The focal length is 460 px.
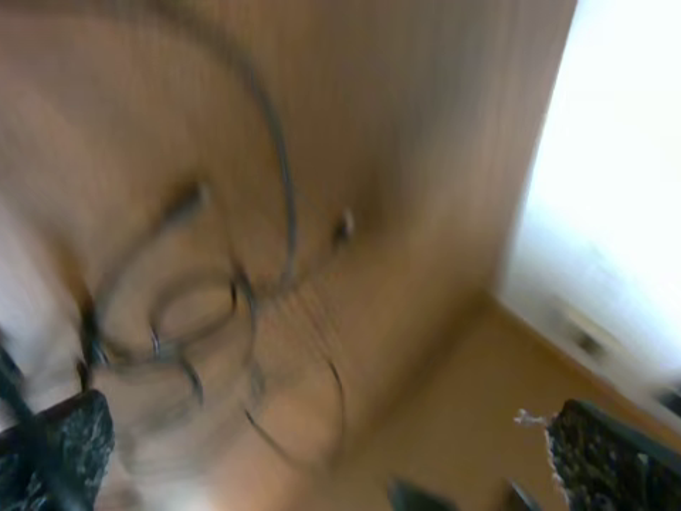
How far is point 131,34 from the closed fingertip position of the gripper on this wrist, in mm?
174

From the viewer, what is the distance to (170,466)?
45.7 cm

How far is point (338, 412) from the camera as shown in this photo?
77.5 centimetres

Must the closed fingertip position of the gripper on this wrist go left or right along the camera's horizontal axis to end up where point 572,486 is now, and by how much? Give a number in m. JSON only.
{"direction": "right", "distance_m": 0.046}

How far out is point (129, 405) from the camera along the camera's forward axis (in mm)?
343

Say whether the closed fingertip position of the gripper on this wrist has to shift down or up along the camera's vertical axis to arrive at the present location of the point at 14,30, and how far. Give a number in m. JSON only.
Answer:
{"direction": "up", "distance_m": 0.112}

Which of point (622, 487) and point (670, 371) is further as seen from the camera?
point (670, 371)

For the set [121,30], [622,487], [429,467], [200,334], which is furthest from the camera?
[429,467]

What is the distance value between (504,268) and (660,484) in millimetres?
989

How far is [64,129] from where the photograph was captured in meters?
0.190

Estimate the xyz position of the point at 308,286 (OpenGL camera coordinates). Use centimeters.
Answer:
(-2.9, -2.8, -42.3)

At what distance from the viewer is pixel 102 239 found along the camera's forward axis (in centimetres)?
23.7

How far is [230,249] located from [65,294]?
0.103m

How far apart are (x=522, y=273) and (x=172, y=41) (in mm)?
907

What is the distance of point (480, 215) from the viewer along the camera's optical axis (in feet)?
2.123

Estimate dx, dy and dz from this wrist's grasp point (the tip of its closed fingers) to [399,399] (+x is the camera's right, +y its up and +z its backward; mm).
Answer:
(140, -307, -993)

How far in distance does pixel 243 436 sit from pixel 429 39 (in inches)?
18.19

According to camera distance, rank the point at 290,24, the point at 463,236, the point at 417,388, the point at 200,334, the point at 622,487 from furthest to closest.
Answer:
1. the point at 417,388
2. the point at 463,236
3. the point at 200,334
4. the point at 290,24
5. the point at 622,487

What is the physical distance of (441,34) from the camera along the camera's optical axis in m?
0.329

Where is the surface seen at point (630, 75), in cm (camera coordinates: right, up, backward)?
(29.9, 18.5, -46.9)

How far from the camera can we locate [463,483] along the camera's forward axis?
3.323ft

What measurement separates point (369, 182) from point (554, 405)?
0.909 metres

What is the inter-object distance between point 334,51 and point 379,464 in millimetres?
1005

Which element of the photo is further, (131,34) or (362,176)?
(362,176)

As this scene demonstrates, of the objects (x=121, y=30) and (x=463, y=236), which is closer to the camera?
(x=121, y=30)

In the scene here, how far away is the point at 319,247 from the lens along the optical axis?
1.296ft

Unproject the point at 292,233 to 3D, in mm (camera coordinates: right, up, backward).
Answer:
(-36, 17, -352)
